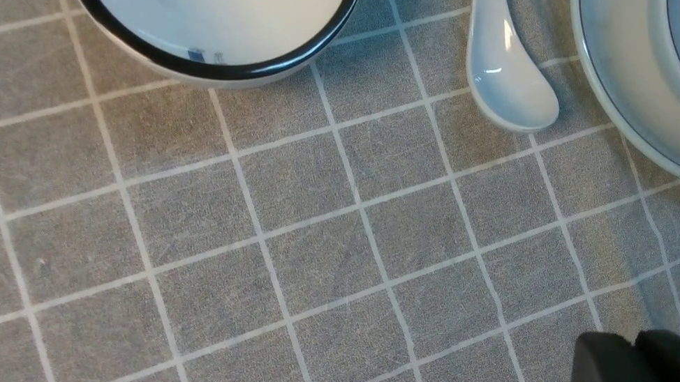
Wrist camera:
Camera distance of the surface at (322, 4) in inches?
10.4 in.
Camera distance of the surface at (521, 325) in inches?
11.9 in.
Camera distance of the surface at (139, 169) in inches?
11.1 in.
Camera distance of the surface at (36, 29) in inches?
11.3 in.
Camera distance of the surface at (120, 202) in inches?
11.0 in.
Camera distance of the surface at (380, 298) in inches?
11.5 in.
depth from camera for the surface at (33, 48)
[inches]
11.2 in.
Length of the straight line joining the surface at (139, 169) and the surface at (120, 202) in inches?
0.7 in.
